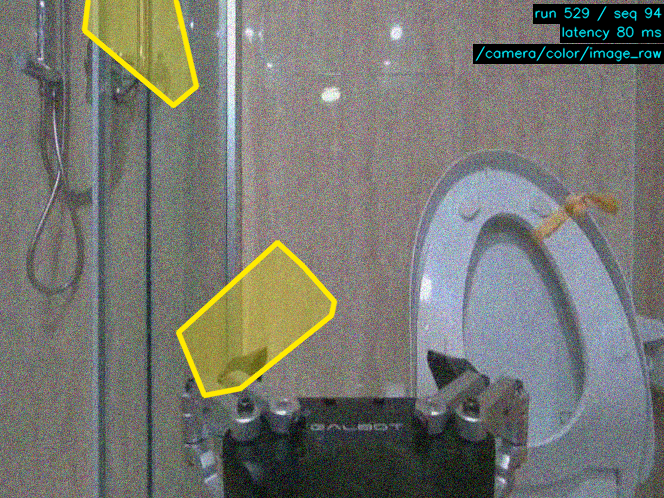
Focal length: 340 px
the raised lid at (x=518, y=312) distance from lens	62.8 centimetres
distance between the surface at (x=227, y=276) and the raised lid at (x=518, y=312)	66.2 centimetres
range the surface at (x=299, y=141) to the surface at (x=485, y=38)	55.1 centimetres
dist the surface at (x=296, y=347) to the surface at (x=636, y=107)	102.5 centimetres
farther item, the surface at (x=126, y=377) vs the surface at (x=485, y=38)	The surface at (x=485, y=38)
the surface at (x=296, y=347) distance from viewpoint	88.3 centimetres
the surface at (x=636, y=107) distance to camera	87.5 centimetres
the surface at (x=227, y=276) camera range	85.6 centimetres
